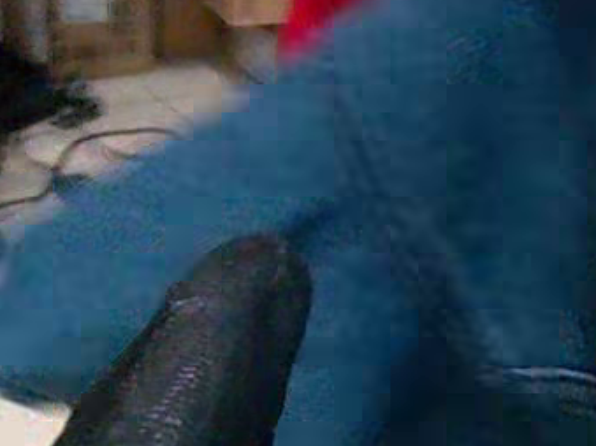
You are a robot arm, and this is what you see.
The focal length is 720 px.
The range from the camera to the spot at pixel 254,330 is 3.0 inches.
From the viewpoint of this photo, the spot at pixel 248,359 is 2.9 inches away.
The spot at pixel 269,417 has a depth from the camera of 3.2 inches.
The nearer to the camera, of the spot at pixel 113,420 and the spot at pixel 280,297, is the spot at pixel 113,420.
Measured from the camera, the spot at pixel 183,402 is 2.5 inches away.
